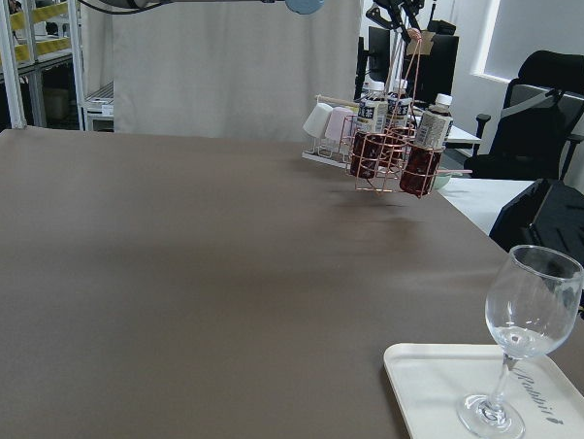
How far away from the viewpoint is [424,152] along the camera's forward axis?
2.902ft

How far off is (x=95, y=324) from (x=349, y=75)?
1707 millimetres

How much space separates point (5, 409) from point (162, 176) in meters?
0.71

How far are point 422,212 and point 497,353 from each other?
480mm

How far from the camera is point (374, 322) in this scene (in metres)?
0.64

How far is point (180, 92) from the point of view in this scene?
1967 millimetres

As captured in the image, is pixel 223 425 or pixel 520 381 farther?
pixel 520 381

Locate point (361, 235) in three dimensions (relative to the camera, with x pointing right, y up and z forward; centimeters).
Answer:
(13.8, -3.2, 88.9)

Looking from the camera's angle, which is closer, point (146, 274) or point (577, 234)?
point (146, 274)

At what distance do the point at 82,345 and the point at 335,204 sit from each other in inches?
24.59

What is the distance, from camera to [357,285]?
2.370 feet

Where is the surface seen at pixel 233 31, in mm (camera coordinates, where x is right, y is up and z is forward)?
(-250, 799, 1900)

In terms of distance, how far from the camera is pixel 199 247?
79.5 centimetres

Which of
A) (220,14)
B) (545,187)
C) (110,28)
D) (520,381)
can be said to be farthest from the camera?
(110,28)

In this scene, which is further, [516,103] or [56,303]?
[516,103]

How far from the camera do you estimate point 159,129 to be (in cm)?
201.3

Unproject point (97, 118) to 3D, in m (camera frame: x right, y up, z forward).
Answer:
(-0.871, 0.454, 2.007)

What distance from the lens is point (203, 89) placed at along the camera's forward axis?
197.3 centimetres

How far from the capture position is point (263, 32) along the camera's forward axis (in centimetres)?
191.4

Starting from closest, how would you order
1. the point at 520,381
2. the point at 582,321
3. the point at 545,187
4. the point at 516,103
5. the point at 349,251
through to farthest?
1. the point at 520,381
2. the point at 582,321
3. the point at 349,251
4. the point at 545,187
5. the point at 516,103

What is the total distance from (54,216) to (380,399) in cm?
69.0

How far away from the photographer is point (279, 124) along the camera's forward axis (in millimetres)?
2072

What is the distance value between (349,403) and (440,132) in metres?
0.56
